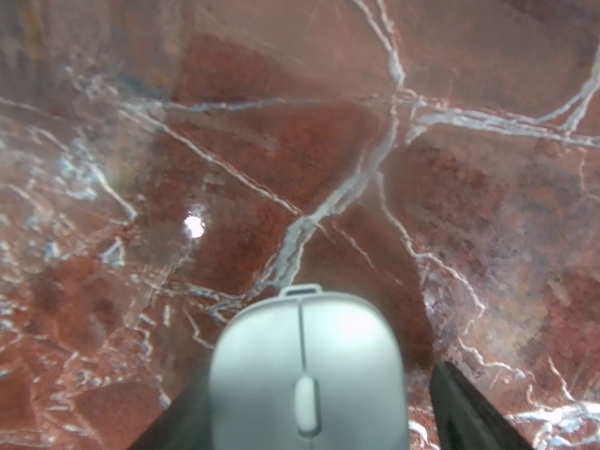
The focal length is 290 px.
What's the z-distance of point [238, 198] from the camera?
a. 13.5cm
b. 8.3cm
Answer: b
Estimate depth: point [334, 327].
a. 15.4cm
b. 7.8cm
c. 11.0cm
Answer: b
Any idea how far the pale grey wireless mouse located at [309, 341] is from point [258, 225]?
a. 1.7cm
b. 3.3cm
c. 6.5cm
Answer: b
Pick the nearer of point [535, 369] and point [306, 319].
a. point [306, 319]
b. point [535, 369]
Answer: a
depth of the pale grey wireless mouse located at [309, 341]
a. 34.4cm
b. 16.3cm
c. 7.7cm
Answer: c
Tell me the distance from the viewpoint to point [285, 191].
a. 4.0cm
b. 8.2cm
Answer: b
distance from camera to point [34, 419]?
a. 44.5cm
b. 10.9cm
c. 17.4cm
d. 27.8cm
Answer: b
